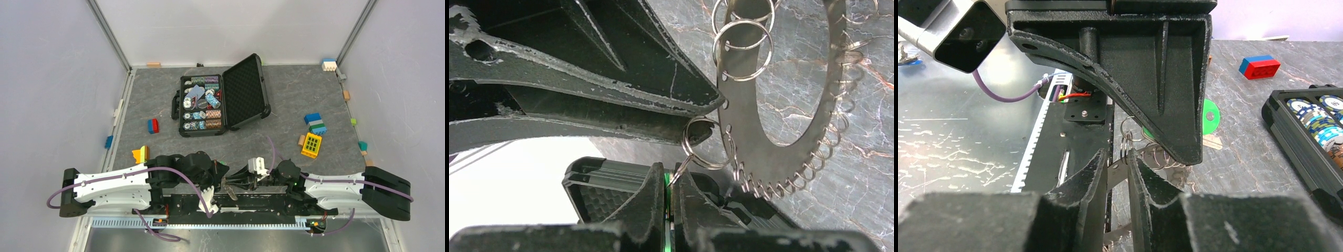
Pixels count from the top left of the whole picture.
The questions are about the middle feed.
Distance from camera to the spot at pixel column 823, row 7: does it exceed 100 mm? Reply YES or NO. YES
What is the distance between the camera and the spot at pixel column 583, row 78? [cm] ~9.9 cm
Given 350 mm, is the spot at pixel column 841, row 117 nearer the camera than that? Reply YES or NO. YES
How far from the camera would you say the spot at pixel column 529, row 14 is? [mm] ~116 mm
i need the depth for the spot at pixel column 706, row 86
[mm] ~107 mm
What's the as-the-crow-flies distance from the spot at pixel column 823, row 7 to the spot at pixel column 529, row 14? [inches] ~7.7 in
